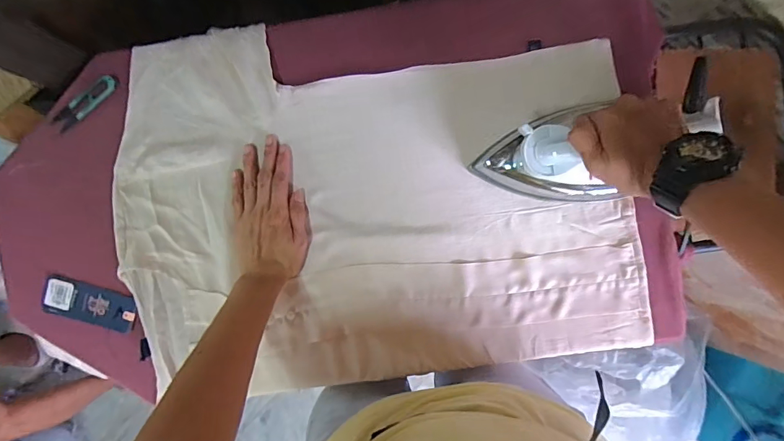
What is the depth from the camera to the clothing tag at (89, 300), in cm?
53.6
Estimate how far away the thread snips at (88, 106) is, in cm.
52.5
